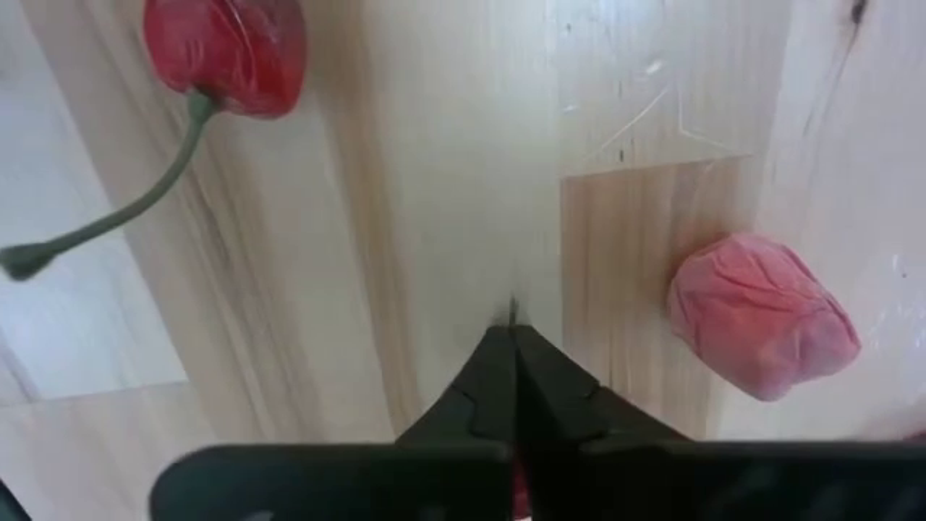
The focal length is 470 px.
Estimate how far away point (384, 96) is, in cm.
7.3
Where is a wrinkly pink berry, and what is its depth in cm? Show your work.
Location: (764, 317)
Edge pixels: (699, 250), (810, 380)
Span in the image = √((810 - 699)² + (380 - 250)²) = 171 px
Physical span ≈ 3.0 cm
Depth = focal length · physical span / span in the image = 470 · 3.0 / 171 = 8.2 cm
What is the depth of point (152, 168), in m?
0.077
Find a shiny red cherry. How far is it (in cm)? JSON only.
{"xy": [226, 47], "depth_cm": 5.8}
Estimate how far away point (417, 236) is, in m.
0.084
